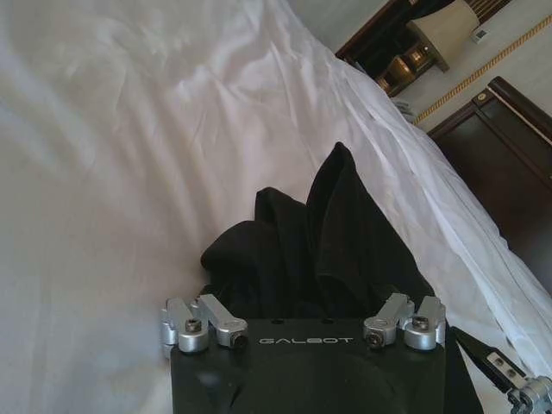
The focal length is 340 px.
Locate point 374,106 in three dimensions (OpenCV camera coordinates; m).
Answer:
(0.370, -0.400, 1.290)

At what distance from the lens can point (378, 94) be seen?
139.8 centimetres

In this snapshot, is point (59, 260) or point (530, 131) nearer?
point (59, 260)

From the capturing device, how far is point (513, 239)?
1.741 meters

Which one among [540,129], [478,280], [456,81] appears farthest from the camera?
[456,81]

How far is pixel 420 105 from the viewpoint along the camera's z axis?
98.61 inches

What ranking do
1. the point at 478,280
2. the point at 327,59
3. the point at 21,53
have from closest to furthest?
the point at 21,53
the point at 478,280
the point at 327,59

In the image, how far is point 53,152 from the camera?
0.169 m

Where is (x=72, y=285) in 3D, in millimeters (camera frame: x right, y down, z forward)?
(-85, 30, 140)

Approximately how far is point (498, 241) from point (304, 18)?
302.5 cm

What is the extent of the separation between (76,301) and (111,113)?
129 millimetres

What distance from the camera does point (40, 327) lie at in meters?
0.126

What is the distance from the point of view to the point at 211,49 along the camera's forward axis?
0.425 m

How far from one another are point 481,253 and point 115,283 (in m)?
0.908

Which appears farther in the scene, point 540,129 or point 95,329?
point 540,129

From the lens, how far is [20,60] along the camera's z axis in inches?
7.22

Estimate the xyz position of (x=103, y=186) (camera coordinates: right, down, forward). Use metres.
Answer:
(-0.092, -0.013, 0.179)

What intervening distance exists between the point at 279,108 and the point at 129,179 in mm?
298

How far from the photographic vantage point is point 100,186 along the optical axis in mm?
178

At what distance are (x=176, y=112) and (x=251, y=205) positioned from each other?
0.322 feet

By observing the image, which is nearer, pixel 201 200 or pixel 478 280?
pixel 201 200

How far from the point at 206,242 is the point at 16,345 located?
112 millimetres

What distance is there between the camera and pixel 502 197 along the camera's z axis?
184.6 cm
